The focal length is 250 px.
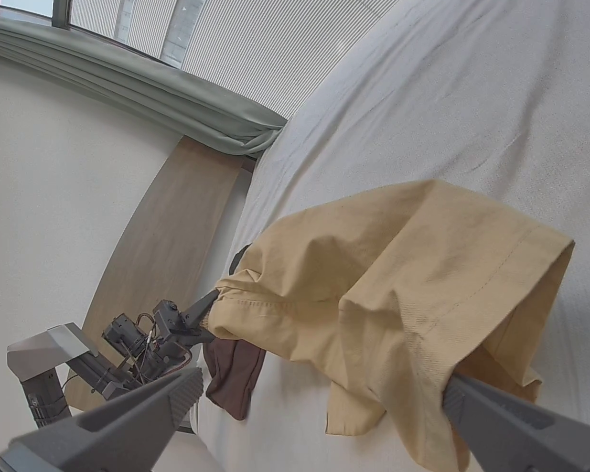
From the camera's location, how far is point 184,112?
1.211m

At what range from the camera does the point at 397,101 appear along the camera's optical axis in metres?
0.399

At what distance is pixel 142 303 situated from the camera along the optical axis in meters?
0.910

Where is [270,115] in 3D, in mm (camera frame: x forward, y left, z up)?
(1309, 142, 666)

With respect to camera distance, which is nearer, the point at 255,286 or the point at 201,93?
the point at 255,286

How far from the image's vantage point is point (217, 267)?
1.178 metres

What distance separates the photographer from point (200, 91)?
1.151 m

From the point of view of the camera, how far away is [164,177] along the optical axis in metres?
1.194

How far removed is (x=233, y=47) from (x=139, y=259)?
3.615 ft

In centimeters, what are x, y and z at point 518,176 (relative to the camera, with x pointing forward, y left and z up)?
(16.9, -20.0, 5.7)

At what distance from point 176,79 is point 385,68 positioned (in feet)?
3.571

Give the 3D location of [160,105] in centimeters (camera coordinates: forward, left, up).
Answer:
(117.6, 73.2, 70.2)

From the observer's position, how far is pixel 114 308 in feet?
2.794

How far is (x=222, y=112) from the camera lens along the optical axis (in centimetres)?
123.0

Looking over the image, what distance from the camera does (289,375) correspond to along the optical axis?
1.207 ft

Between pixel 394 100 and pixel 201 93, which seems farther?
pixel 201 93

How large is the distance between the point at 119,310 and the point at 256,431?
0.790 m

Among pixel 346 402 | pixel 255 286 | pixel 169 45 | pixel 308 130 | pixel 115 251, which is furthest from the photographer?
pixel 169 45

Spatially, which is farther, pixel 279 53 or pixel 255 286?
pixel 279 53

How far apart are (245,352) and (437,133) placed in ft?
1.781

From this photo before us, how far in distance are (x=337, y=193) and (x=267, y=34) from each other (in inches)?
41.66

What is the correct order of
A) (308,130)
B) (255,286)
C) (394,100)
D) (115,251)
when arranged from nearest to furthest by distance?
1. (255,286)
2. (394,100)
3. (308,130)
4. (115,251)

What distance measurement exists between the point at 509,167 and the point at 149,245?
3.953 feet
